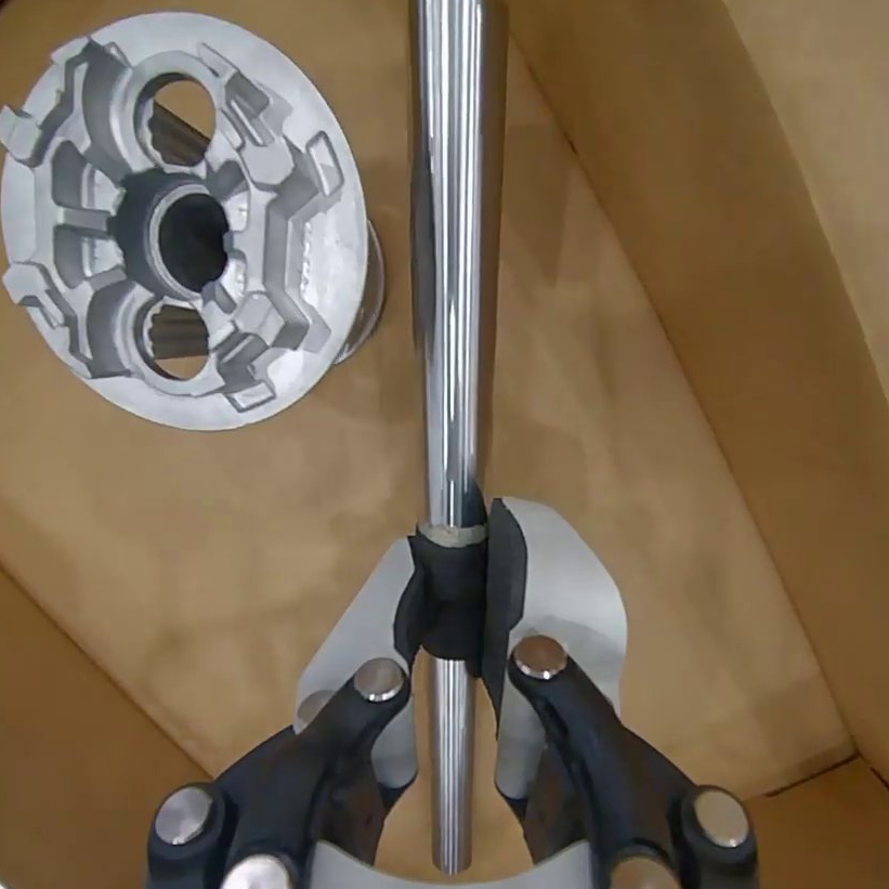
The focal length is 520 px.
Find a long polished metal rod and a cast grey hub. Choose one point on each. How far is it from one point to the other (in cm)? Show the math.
Long polished metal rod: at (455, 25), depth ≈ 6.9 cm
Cast grey hub: at (157, 243), depth ≈ 7.8 cm
Offset across the image ≈ 5.4 cm
Depth offset = 7.8 − 6.9 = 0.9 cm
Straight-line distance = √(offset across the image² + depth offset²) = √(5.4² + 0.9²) = 5.5 cm
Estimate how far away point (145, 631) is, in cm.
16.8
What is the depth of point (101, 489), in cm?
15.1
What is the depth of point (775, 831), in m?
0.166
